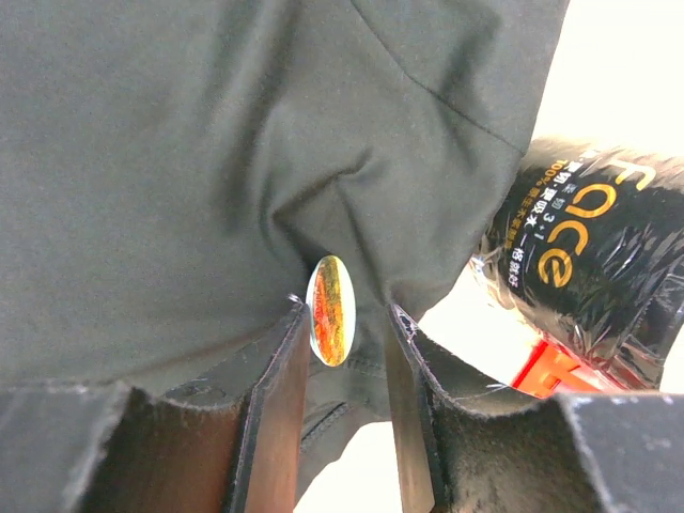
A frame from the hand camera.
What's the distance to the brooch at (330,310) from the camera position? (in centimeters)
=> Seen from the camera, the brooch at (330,310) lies at a depth of 17.4 cm.
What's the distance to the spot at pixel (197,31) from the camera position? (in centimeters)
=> Seen from the camera, the spot at pixel (197,31) lies at a depth of 13.3 cm.
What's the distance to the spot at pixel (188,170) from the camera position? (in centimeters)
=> Seen from the camera, the spot at pixel (188,170) lies at a depth of 15.2 cm.
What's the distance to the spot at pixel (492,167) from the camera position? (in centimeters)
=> Seen from the camera, the spot at pixel (492,167) lies at a depth of 17.8 cm.
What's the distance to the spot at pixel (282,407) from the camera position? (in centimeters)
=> Seen from the camera, the spot at pixel (282,407) lies at a depth of 8.8 cm.
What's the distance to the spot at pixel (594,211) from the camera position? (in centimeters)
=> Seen from the camera, the spot at pixel (594,211) lies at a depth of 15.1 cm.
